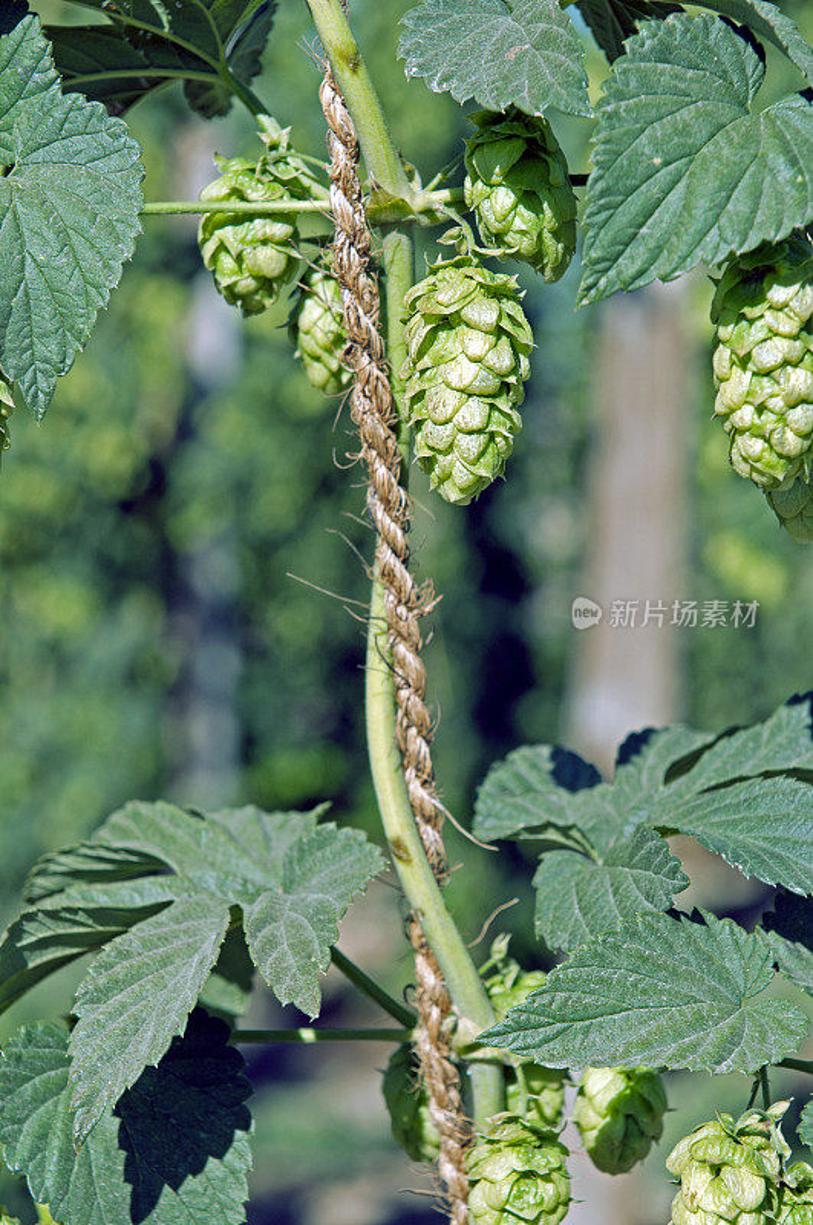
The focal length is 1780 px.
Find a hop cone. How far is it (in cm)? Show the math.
Location: (464, 375)
Opposite edges: (461, 504), (467, 256)
Apparent span = √((467 − 461)² + (504 − 256)²) = 248 px
Actual span ≈ 4.2 cm
Distance = focal length × actual span / apparent span = 1780 × 4.2 / 248 = 30.1 cm
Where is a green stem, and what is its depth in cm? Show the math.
Location: (417, 859)
Opposite edges: (375, 584), (490, 1112)
Apparent span = √((490 − 375)² + (1112 − 584)²) = 540 px
Actual span ≈ 10.2 cm
Distance = focal length × actual span / apparent span = 1780 × 10.2 / 540 = 33.6 cm
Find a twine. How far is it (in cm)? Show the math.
Location: (403, 608)
Opposite edges: (329, 75), (458, 1224)
Apparent span = √((458 − 329)² + (1224 − 75)²) = 1156 px
Actual span ≈ 21.3 cm
Distance = focal length × actual span / apparent span = 1780 × 21.3 / 1156 = 32.8 cm
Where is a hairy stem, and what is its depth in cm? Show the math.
Location: (319, 1035)
Opposite edges: (231, 1035), (408, 1035)
Apparent span = 408 − 231 = 177 px
Actual span ≈ 3.4 cm
Distance = focal length × actual span / apparent span = 1780 × 3.4 / 177 = 34.2 cm
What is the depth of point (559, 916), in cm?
33.6
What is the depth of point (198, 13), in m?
0.340
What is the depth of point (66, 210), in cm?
30.9
